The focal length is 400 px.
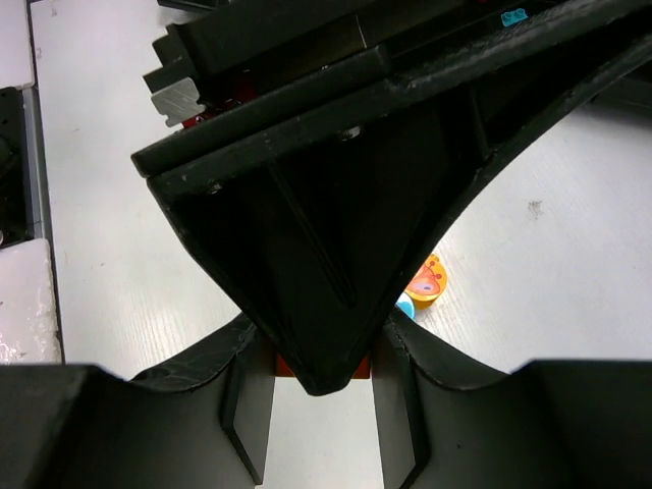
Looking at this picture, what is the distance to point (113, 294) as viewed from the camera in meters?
0.351

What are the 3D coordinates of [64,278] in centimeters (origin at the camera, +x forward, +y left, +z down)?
(35.8, 23.2, 3.2)

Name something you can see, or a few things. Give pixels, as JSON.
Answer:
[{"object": "brick", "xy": [283, 365]}]

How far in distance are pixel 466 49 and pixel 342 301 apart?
60 mm

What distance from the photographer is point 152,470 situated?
0.158 feet

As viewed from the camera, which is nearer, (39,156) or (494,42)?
(494,42)

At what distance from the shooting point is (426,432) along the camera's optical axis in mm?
60

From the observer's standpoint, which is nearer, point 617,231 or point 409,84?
point 409,84

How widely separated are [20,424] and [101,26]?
1.921ft

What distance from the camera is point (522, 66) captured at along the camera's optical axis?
0.243 feet

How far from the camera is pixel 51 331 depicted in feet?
1.113

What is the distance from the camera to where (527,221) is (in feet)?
1.206

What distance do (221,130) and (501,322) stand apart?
324 millimetres

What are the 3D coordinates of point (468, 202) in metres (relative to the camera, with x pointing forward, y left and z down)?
(0.082, -0.030, -0.008)

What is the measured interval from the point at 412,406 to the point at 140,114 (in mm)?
450

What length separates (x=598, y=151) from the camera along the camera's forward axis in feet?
1.297

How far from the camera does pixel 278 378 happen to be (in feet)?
1.050

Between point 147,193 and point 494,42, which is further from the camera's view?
point 147,193
